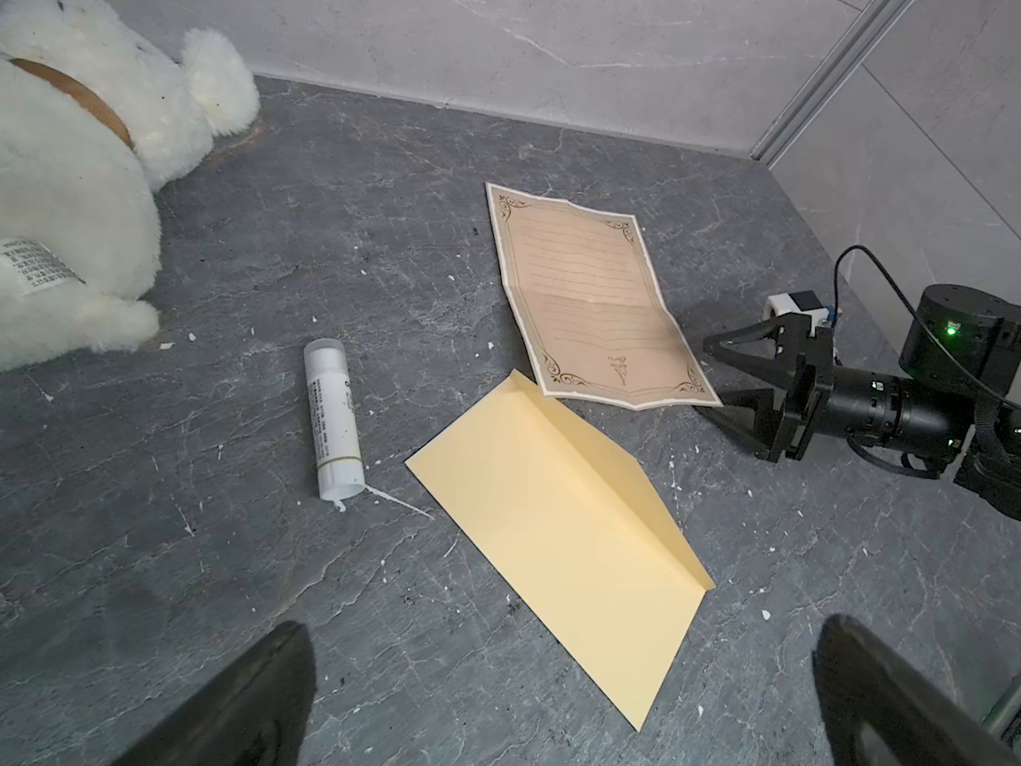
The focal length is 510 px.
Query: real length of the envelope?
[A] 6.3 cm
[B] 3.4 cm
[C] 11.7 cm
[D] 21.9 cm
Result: D
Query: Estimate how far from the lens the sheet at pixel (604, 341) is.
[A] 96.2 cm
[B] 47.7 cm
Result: B
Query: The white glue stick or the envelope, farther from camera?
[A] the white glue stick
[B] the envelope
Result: B
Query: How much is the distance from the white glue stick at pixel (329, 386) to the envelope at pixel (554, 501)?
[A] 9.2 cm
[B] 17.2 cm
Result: B
